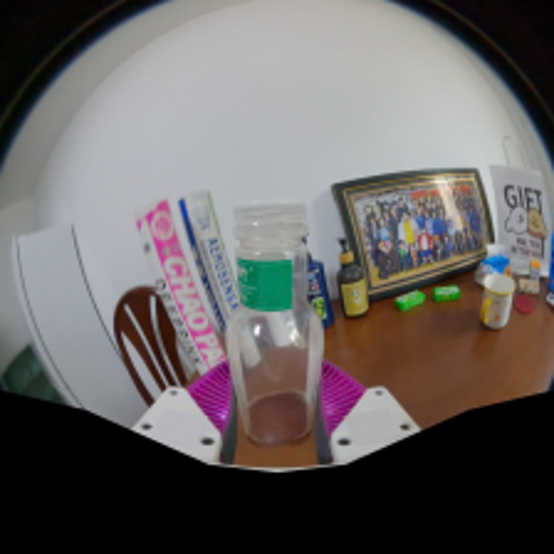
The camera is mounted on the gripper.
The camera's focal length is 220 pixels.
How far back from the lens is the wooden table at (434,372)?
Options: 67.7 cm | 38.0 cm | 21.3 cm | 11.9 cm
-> 21.3 cm
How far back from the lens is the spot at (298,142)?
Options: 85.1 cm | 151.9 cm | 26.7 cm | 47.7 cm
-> 47.7 cm
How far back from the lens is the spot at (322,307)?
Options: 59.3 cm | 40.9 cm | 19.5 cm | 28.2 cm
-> 40.9 cm
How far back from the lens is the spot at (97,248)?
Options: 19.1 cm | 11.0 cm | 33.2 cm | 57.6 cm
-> 57.6 cm
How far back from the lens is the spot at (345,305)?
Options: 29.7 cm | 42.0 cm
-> 42.0 cm
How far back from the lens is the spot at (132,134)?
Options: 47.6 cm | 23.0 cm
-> 47.6 cm
